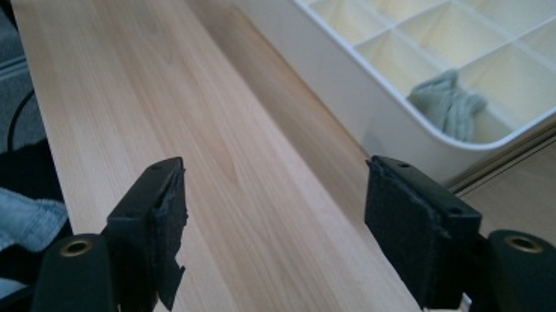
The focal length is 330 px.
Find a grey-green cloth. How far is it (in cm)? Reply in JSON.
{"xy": [449, 106], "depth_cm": 20.5}
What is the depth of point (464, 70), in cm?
23.5
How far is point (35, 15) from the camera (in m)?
0.361
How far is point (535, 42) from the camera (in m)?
0.264
